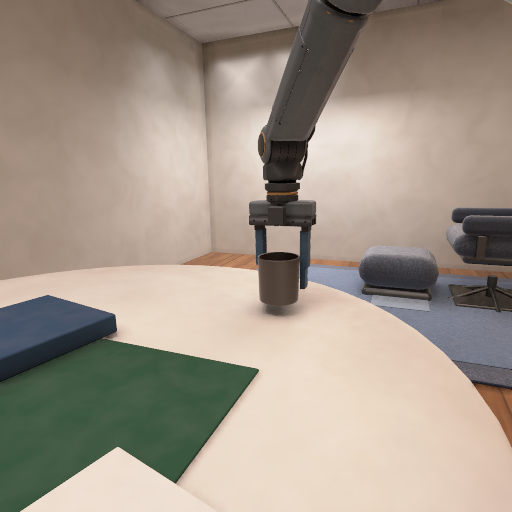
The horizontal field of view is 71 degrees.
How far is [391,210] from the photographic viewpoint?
4117 mm

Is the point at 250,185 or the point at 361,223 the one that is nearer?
the point at 361,223

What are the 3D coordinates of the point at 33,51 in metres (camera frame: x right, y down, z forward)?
(-1.574, -1.446, 2.542)

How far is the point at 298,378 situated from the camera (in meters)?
0.492

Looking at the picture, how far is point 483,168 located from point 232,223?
9.721 feet

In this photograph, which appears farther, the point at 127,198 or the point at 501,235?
the point at 127,198

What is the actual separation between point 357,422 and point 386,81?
4.234m

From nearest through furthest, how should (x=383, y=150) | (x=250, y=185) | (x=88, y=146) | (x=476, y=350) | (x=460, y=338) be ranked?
1. (x=476, y=350)
2. (x=460, y=338)
3. (x=88, y=146)
4. (x=383, y=150)
5. (x=250, y=185)

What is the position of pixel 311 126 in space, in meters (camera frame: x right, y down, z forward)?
(0.094, -0.220, 0.609)

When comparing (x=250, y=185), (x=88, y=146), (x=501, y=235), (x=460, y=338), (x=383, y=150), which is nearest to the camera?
(x=460, y=338)

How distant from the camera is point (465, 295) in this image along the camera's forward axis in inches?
115.66

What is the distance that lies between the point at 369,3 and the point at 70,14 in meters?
3.271

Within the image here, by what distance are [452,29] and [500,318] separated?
9.440ft

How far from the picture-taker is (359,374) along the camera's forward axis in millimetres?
499

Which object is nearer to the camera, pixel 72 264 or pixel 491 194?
pixel 72 264

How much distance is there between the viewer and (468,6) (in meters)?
3.474

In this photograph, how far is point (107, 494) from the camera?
30.3 centimetres

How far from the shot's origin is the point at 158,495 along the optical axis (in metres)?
0.303

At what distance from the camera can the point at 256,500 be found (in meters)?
0.308

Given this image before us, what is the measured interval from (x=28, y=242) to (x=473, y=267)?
4238mm

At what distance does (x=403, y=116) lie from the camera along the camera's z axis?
387.5cm

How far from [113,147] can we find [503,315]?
136.82 inches

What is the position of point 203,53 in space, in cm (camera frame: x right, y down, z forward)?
(-66.8, -257.5, 457.0)
